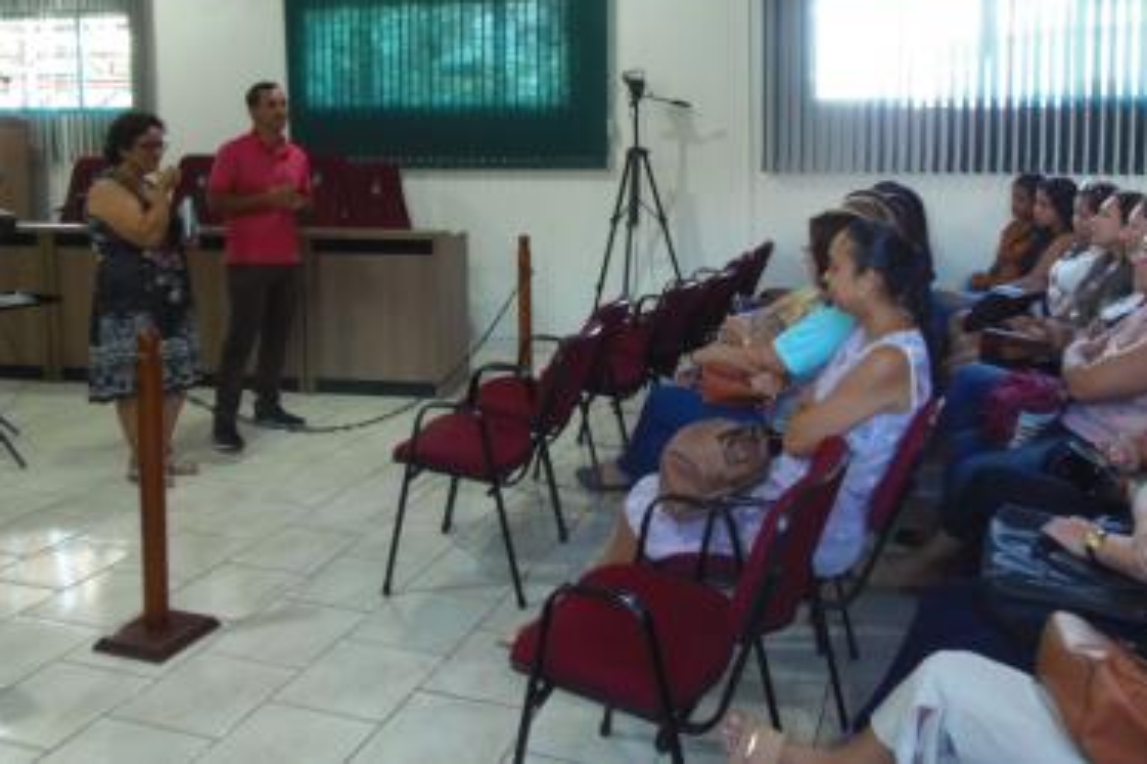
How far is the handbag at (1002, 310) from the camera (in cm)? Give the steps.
Endpoints: (962, 322), (1045, 292)
Real size ≈ 37.2 cm
Size in pixels = √((1045 − 962)² + (322 − 292)²) = 88 px
Focal length ≈ 1080 px
Distance = focal length × real size / size in pixels = 1080 × 37.2 / 88 = 456.5 cm
